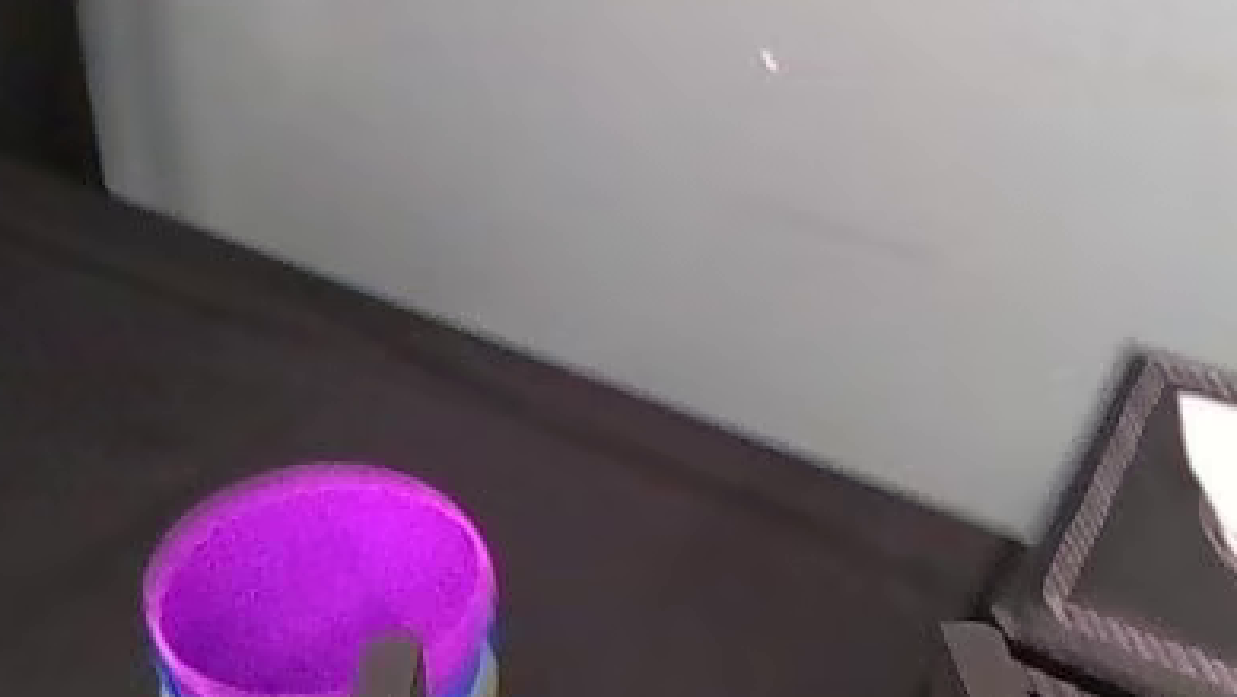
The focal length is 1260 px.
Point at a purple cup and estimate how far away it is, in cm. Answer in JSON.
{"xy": [287, 564], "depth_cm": 26.2}
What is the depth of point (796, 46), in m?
0.666
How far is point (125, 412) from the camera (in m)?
0.452
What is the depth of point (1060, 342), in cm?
65.2
